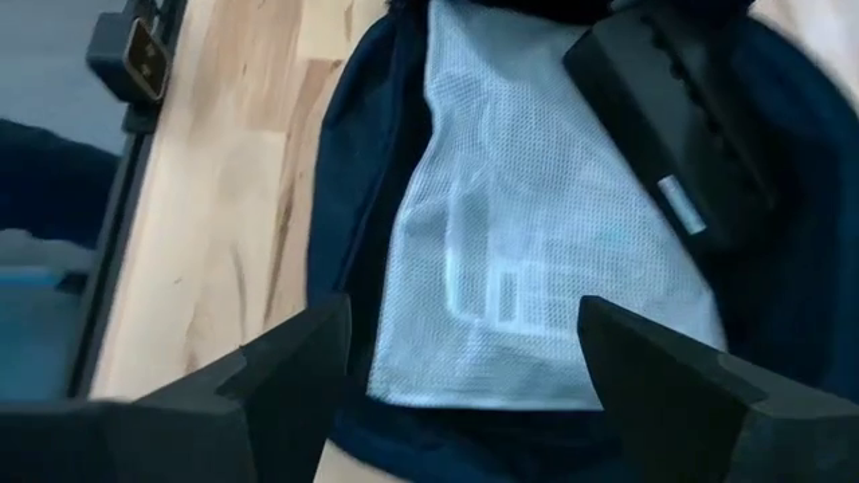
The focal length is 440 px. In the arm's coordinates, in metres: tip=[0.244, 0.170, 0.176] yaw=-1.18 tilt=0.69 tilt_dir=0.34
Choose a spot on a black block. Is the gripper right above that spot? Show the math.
Black block: pixel (671, 121)
Where the gripper would land: (440, 354)
Offset right in the image: about 0.144 m
Offset up in the image: about 0.140 m
Image right, in the arm's axes = (cos(yaw), sin(yaw)) = (cos(-1.18), sin(-1.18)) = (0.381, -0.925)
Image up, in the arm's axes = (-sin(yaw), cos(yaw)) = (0.925, 0.381)
Move = offset right * image right + offset up * image up = 0.144 * (0.381, -0.925) + 0.140 * (0.925, 0.381) = (0.184, -0.080) m
Goal = tip + move = (0.244, 0.170) + (0.184, -0.080) = (0.428, 0.090) m
Distance to move = sqrt(0.184^2 + (-0.080)^2) = 0.201 m
Lined up (within 0.02 m)? 0.201 >= 0.02, so no
